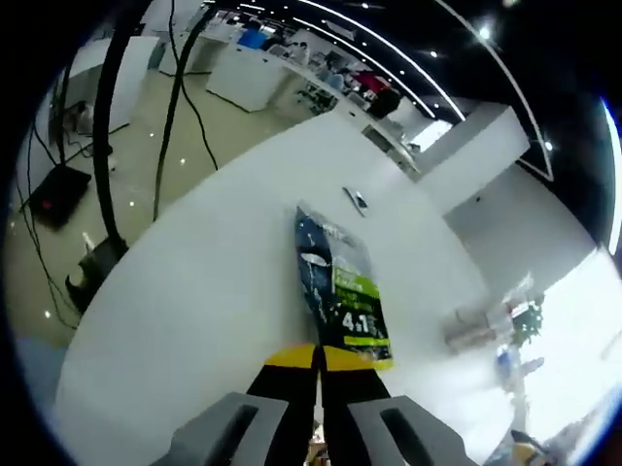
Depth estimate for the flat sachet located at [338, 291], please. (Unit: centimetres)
17.9 centimetres.
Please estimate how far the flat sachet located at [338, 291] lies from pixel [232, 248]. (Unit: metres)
0.097 metres.
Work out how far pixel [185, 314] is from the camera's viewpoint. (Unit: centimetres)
10.1 centimetres.
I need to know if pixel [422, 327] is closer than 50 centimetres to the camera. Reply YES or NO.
YES.
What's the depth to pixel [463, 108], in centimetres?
287.9 centimetres.
